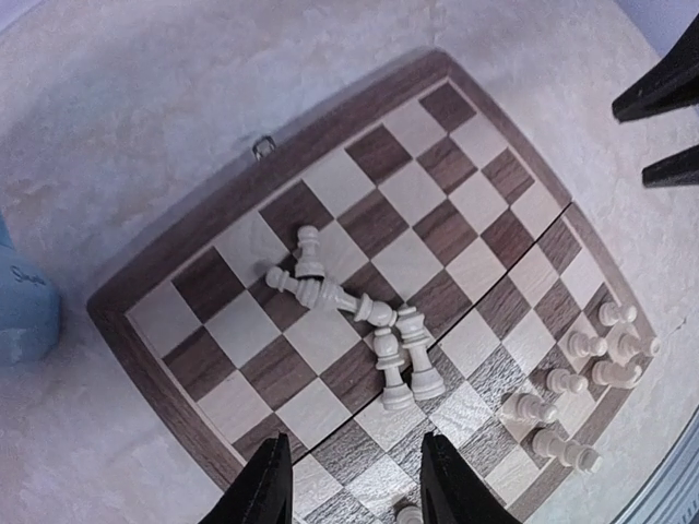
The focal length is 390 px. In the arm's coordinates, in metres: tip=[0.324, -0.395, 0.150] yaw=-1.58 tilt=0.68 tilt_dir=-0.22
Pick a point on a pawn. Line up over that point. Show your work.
Pawn: at (561, 381)
Going straight down, the gripper lands at: (322, 399)
Offset right in the picture ~ 0.143 m
Offset up in the picture ~ -0.003 m
Picture right, in the arm's axes = (cos(yaw), sin(yaw)) = (cos(-1.58), sin(-1.58)) = (-0.009, -1.000)
Picture up, in the arm's axes = (-sin(yaw), cos(yaw)) = (1.000, -0.009)
Move = offset right * picture right + offset up * picture up = 0.143 * (-0.009, -1.000) + (-0.003) * (1.000, -0.009) = (-0.004, -0.143) m
New position = tip + move = (0.324, -0.395) + (-0.004, -0.143) = (0.320, -0.538) m
Distance to move = sqrt((-0.004)**2 + (-0.143)**2) = 0.143 m
Lined up to begin with (within 0.02 m)? 0.143 >= 0.02, so no
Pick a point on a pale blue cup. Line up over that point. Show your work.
Pale blue cup: at (30, 300)
Going straight down, the gripper lands at: (322, 399)
Offset right in the picture ~ -0.163 m
Offset up in the picture ~ 0.046 m
Picture right, in the arm's axes = (cos(yaw), sin(yaw)) = (cos(-1.58), sin(-1.58)) = (-0.009, -1.000)
Picture up, in the arm's axes = (-sin(yaw), cos(yaw)) = (1.000, -0.009)
Move = offset right * picture right + offset up * picture up = -0.163 * (-0.009, -1.000) + 0.046 * (1.000, -0.009) = (0.047, 0.163) m
New position = tip + move = (0.324, -0.395) + (0.047, 0.163) = (0.371, -0.232) m
Distance to move = sqrt(0.047**2 + 0.163**2) = 0.170 m
Lined up to begin with (within 0.02 m)? 0.170 >= 0.02, so no
